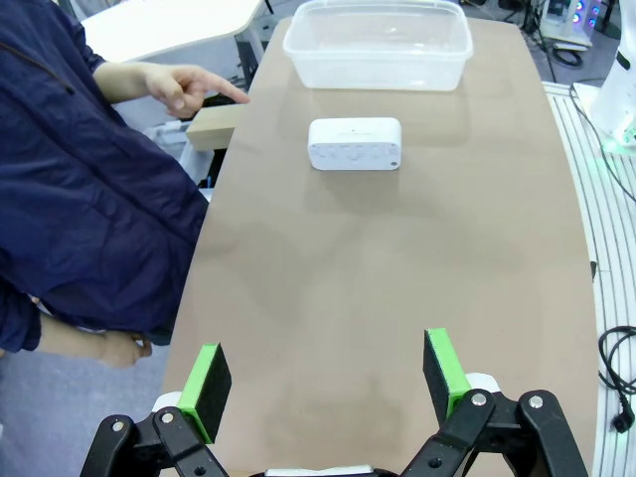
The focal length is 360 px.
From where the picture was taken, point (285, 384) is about 43.2 cm away.
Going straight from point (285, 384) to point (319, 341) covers 7.0 cm.
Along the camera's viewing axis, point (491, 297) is 43.6 cm out.
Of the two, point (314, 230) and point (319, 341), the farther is point (314, 230).
